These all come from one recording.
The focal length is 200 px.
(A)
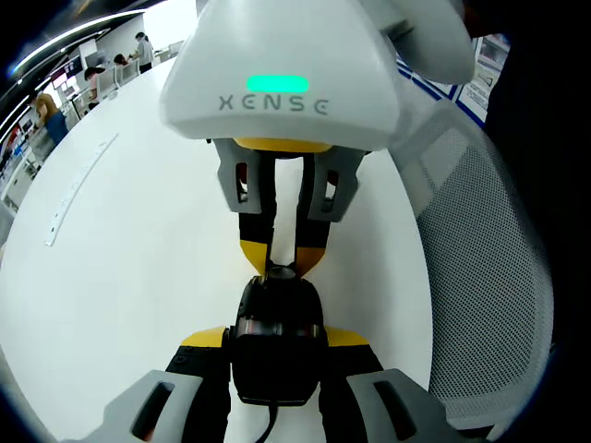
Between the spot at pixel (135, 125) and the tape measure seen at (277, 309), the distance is 0.507 metres.
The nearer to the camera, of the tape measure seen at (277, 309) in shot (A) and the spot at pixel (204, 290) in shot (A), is the tape measure seen at (277, 309) in shot (A).
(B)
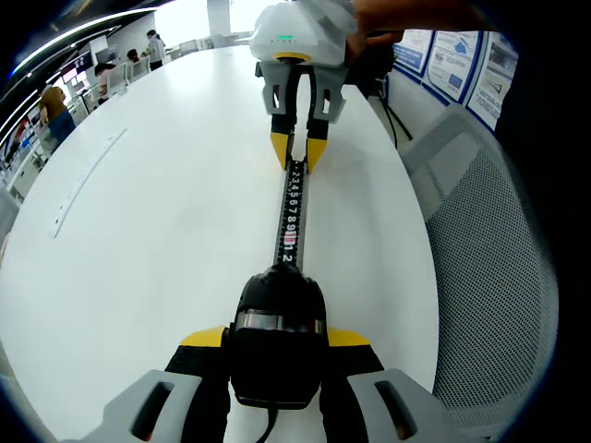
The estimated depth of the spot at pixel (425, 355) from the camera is 0.133 metres.
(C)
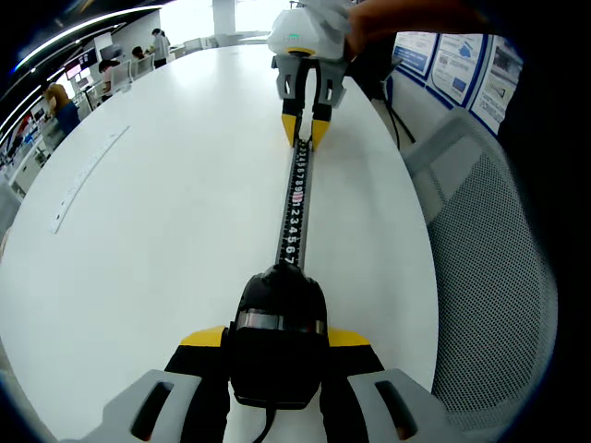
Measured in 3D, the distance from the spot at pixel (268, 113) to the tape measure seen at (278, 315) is 0.344 metres.
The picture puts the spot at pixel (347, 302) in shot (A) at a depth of 0.168 metres.
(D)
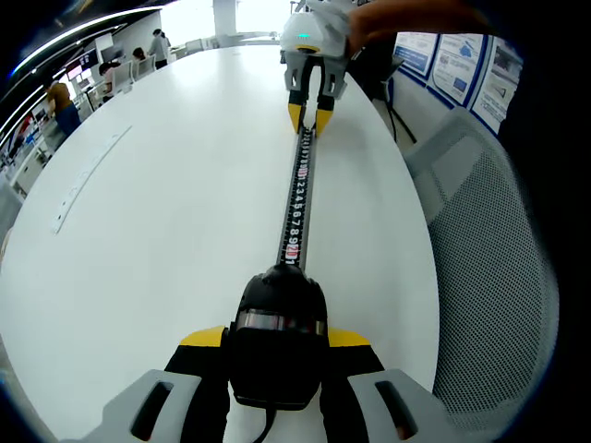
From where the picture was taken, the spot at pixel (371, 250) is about 0.188 metres away.
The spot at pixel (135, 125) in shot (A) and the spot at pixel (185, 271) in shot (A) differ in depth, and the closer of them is the spot at pixel (185, 271) in shot (A).
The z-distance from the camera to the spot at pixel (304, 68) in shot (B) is 0.154 metres.
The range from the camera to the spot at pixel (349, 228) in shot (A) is 0.206 metres.
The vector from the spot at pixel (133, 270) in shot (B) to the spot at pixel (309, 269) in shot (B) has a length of 0.183 metres.
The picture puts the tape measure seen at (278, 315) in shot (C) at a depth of 0.076 metres.
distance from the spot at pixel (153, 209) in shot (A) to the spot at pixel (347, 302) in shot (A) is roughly 0.241 metres
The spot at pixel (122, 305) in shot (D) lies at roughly 0.141 metres from the camera.
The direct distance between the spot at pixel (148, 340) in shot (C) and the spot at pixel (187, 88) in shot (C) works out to 0.619 metres.
